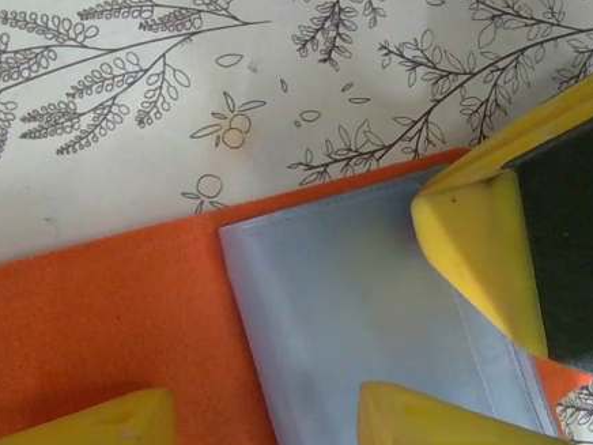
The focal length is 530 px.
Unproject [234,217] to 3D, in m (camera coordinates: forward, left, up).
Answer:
(0.120, 0.014, 0.001)

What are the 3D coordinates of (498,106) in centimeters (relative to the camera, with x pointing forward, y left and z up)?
(14.9, -5.5, 3.2)

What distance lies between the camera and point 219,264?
11.7 cm

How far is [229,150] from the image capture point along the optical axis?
12.3cm

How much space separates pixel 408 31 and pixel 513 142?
5.1 centimetres

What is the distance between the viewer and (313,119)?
0.131m

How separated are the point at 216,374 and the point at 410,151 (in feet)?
0.241

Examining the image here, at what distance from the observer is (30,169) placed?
108mm

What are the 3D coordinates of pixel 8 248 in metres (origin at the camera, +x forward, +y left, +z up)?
(0.106, 0.060, -0.005)

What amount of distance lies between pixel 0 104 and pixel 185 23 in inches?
1.77

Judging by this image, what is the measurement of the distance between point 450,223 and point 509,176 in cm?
1.7

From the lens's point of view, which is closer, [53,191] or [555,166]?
[555,166]

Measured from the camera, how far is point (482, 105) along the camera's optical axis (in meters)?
0.147

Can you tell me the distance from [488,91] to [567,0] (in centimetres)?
4.2

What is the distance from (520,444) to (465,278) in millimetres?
39

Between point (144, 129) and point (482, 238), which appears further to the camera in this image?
point (144, 129)

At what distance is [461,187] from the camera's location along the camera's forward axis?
97 mm

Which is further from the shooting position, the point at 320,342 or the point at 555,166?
the point at 320,342

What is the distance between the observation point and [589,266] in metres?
0.086

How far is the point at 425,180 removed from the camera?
13.1 cm

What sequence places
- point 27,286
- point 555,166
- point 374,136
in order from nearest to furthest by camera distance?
point 555,166 → point 27,286 → point 374,136

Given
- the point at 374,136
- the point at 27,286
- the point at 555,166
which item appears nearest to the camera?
the point at 555,166

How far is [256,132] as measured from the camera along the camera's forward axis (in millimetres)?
126
